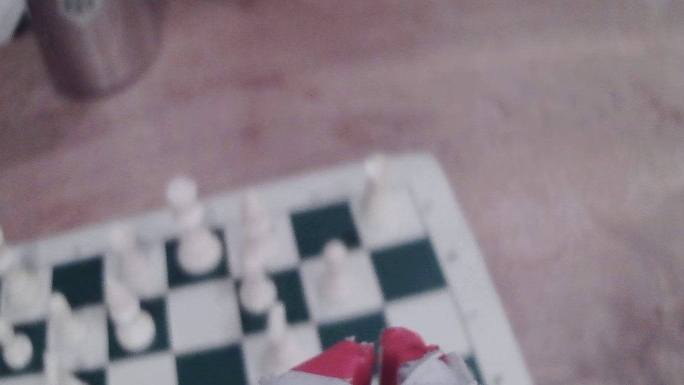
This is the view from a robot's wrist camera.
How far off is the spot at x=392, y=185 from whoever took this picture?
Somewhere near 13.5 in.

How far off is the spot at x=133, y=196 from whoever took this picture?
Somewhere near 13.7 in.

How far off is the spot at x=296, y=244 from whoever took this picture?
Somewhere near 12.6 in.

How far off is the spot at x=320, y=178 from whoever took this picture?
Somewhere near 13.7 in.

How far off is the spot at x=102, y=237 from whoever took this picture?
Somewhere near 12.8 in.

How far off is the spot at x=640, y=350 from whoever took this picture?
Somewhere near 10.7 in.

